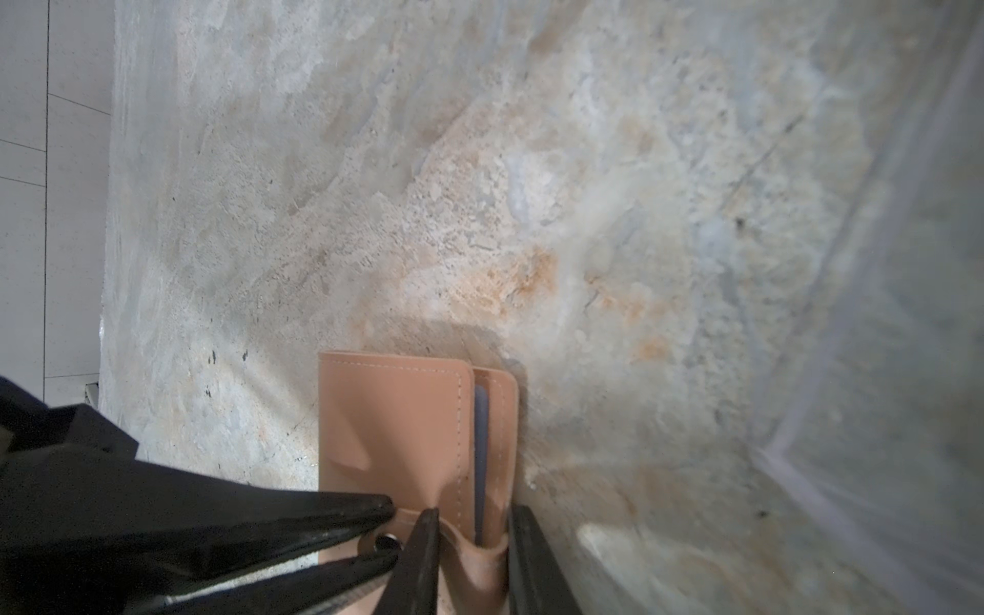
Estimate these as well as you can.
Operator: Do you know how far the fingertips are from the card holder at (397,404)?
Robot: About 4.5 cm from the card holder at (397,404).
